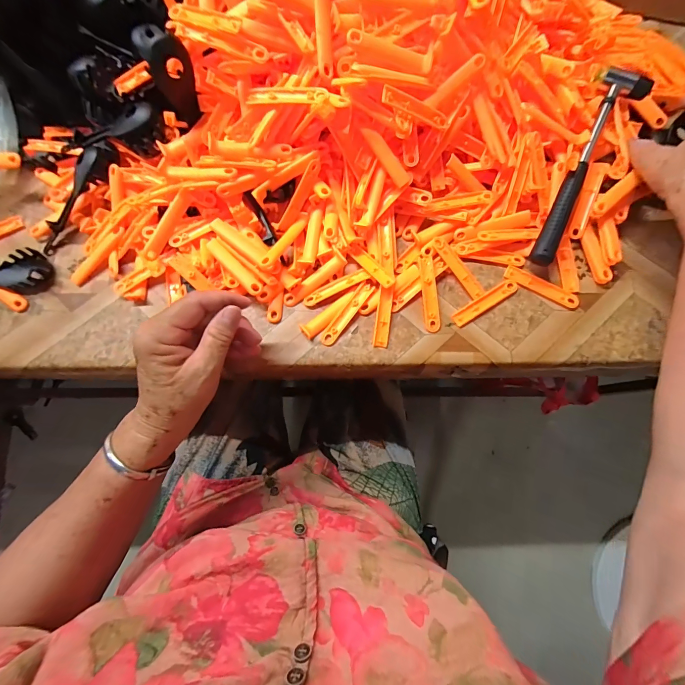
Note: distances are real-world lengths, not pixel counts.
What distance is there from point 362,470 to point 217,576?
0.22 metres

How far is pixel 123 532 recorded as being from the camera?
0.28 m

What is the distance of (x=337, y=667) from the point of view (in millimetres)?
201

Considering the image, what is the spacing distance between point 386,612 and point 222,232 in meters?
0.34

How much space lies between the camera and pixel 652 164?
0.978 feet

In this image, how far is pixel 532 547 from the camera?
0.94 m

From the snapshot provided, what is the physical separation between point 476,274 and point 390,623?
30.8cm

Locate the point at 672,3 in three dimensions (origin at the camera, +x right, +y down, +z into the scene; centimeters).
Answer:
(42.9, -44.1, 43.0)

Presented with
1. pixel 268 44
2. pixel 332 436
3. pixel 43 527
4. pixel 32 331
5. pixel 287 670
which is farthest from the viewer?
pixel 332 436

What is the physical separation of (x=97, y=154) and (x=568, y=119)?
0.47 m

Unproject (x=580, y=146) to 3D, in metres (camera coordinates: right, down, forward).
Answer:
(0.236, -0.194, 0.328)

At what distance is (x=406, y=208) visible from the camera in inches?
14.15

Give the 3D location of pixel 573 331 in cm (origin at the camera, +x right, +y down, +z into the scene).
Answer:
(23.4, -1.1, 33.4)

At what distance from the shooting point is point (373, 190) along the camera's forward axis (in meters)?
0.33

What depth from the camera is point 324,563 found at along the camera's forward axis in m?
0.24

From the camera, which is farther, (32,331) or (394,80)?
(32,331)

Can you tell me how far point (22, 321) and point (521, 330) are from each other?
507mm

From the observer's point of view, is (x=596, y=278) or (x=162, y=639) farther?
(x=596, y=278)

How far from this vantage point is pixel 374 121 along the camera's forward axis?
0.32 metres

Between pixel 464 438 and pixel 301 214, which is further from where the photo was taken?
pixel 464 438

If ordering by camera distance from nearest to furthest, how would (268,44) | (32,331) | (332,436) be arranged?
(268,44) → (32,331) → (332,436)

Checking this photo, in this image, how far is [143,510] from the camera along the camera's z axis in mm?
297

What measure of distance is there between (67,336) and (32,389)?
948mm
